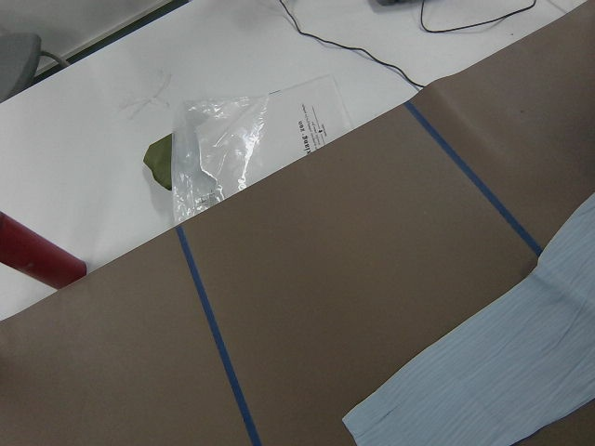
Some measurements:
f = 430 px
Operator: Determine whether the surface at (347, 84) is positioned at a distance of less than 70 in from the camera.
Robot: yes
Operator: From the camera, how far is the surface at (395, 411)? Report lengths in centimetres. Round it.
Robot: 48
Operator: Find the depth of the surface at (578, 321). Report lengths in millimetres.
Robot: 482
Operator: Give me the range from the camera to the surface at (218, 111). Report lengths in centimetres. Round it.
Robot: 86
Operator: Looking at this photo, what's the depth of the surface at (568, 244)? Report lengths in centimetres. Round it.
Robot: 52
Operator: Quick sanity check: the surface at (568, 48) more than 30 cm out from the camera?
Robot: yes
